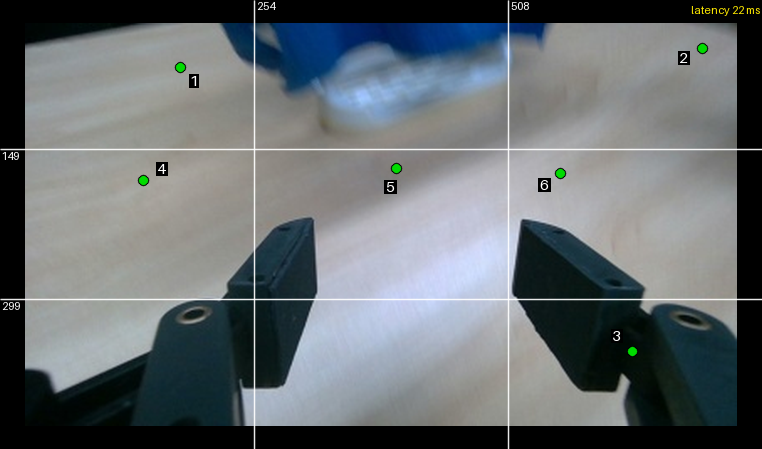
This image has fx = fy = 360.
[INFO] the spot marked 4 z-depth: 21.4 cm
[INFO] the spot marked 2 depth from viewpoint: 40.6 cm
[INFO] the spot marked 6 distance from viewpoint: 23.6 cm
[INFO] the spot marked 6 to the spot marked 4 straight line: 25.9 cm
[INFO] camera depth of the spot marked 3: 6.6 cm
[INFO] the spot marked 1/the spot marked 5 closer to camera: The spot marked 5
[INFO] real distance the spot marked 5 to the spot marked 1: 23.1 cm
